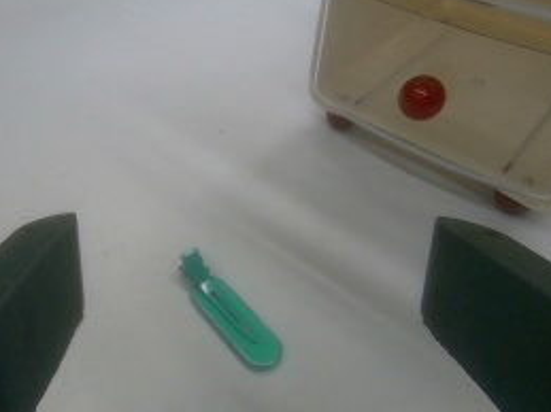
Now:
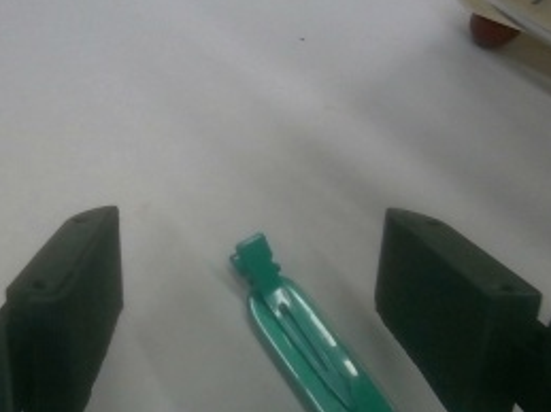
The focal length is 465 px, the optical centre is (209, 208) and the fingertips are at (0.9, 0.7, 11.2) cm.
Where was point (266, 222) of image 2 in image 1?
[201, 246]
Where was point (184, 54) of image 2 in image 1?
[137, 143]
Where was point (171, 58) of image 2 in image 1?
[128, 146]
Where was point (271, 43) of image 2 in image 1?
[197, 133]
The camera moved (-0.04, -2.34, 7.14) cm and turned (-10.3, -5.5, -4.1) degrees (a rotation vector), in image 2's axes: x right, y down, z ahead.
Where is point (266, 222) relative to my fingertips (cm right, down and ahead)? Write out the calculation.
Same point in image 1: (201, 246)
Lens distortion: small
With the camera's turn undone = (201, 246) rotated by (10.3, 5.5, 4.1) degrees = (246, 163)
Shift in y = 163 - 222 = -59 px
Pixels from centre = 163 - 208 = -45 px
Depth = (focal length × move down - pixels from centre × move ahead) / shift = (465 × (-2.34) - (-45) × 7.14) / (-59) = (-1088.1 - (-321.3)) / (-59) = -766.8 / (-59) = 13.0 cm
Right of the camera = (x - centre x) × depth / focal length = (266 - 209) × 13.0 / 465 = 1.6 cm
Down from the camera = (y - centre y) × depth / focal length = (222 - 208) × 13.0 / 465 = 0.4 cm
From the fingertips = (right, down, depth) - fingertips = (1.6, 0.4, 13.0) - (0.9, 0.7, 11.2) = (0.7, -0.3, 1.8) cm
Between the fingers? no
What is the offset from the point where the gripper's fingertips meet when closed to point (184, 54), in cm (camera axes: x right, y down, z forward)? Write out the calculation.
Same point in image 1: (137, 143)
Lens distortion: small
With the camera's turn undone = (137, 143) rotated by (10.3, 5.5, 4.1) degrees = (188, 52)
Shift in x = 188 - 184 = 4 px, too small to triangulate
Estimated depth ≈ 17.3 cm
Right of the camera = (x - centre x) × depth / focal length = (184 - 209) × 17.3 / 465 = -0.9 cm
Down from the camera = (y - centre y) × depth / focal length = (54 - 208) × 17.3 / 465 = -5.7 cm
From the fingertips = (right, down, depth) - fingertips = (-0.9, -5.7, 17.3) - (0.9, 0.7, 11.2) = (-1.8, -6.4, 6.1) cm
Between the fingers? no
